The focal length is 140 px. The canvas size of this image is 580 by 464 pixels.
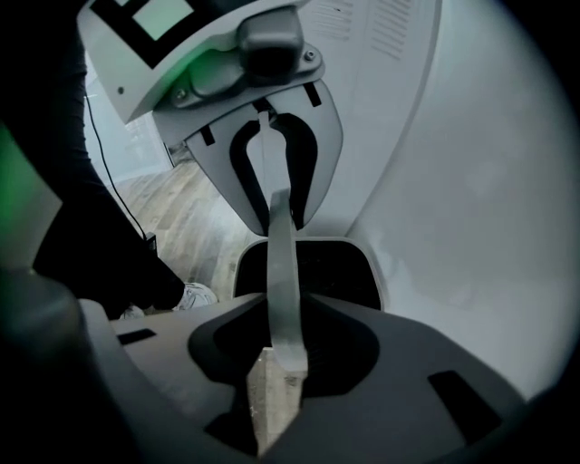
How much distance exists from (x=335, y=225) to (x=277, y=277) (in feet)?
1.00

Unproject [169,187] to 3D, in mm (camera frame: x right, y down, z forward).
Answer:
(-838, -297, 746)

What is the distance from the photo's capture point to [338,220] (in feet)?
1.17

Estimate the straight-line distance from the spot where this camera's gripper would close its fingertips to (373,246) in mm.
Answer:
277

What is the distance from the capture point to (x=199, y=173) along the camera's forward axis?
82.0 cm

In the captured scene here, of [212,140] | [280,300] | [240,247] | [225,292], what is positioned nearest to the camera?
[212,140]

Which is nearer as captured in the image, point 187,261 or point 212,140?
point 212,140

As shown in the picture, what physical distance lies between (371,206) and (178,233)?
2.430 ft

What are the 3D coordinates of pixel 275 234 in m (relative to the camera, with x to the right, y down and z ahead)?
(-0.011, 0.003, 0.104)

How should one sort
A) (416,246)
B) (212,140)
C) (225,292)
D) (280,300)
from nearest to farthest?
(212,140), (280,300), (416,246), (225,292)

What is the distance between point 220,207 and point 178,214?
238 millimetres

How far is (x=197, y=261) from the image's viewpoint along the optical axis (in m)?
0.46

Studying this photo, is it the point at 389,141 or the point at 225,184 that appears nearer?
the point at 225,184

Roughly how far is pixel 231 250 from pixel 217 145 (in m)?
0.48

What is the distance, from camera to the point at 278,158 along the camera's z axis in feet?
0.76

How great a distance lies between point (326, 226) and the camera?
0.38m

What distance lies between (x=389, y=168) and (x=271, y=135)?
232 mm

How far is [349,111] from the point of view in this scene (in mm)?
161

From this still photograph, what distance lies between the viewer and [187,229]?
0.54 metres

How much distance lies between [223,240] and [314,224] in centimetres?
36.9

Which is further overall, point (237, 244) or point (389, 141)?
point (237, 244)

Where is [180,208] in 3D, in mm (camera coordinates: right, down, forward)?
(-584, -113, 617)

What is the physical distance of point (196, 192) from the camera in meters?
0.69

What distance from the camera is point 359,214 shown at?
1.088 ft

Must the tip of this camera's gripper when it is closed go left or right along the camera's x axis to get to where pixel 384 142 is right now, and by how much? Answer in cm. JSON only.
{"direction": "right", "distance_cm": 17.4}

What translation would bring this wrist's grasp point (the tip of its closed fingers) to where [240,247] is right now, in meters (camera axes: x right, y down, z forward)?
(-0.181, 0.015, 0.396)

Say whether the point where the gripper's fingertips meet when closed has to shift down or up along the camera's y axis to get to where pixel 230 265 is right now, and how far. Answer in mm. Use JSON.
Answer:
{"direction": "down", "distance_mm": 75}
